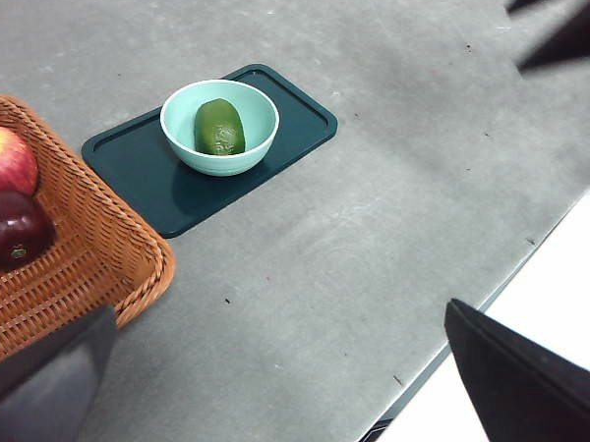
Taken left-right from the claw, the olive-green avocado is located seven centimetres left.
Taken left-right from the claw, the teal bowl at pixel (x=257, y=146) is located three centimetres left.
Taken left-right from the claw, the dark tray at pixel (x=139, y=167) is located sixteen centimetres left.
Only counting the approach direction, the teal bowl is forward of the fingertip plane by thirty-three centimetres.
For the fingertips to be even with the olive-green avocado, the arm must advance thirty-five centimetres.
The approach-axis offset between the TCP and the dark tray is thirty-six centimetres.
